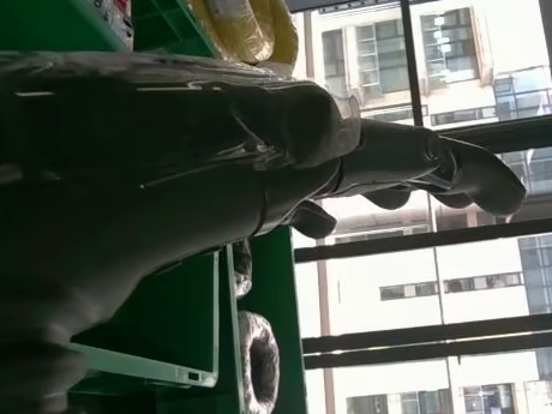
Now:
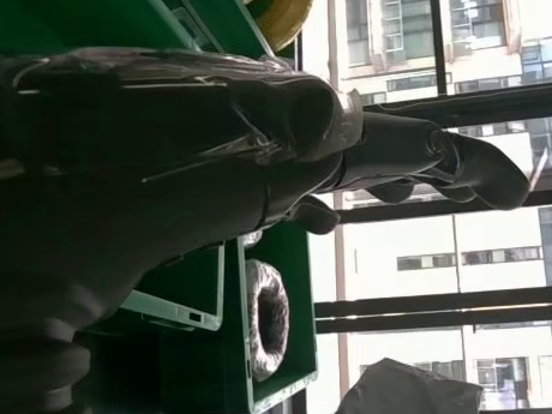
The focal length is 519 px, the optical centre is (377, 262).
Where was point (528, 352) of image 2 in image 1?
[514, 378]
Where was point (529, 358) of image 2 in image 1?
[515, 384]
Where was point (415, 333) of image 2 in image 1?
[401, 364]
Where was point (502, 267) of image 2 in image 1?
[484, 293]
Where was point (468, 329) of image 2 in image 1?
[453, 359]
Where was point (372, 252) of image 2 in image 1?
[355, 283]
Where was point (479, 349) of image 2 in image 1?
[464, 377]
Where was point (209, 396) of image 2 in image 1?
out of view
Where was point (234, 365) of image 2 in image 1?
out of view
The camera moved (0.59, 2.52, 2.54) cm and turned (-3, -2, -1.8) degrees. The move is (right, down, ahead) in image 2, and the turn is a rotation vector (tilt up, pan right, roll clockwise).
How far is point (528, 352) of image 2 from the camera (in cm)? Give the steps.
Same point in image 1: (514, 378)
Lens distortion: small
With the camera's turn undone = (514, 378) rotated by (3, 2, 1.8) degrees = (529, 355)
Shift in y = 355 - 352 = 3 px, too small to triangulate
Depth by eye ≈ 218.4 cm
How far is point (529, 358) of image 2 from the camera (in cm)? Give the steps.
Same point in image 1: (515, 384)
Lens distortion: small
With the camera's turn undone = (515, 384) rotated by (3, 2, 1.8) degrees = (529, 361)
Shift in y = 361 - 358 = 3 px, too small to triangulate
Depth by eye ≈ 217.6 cm
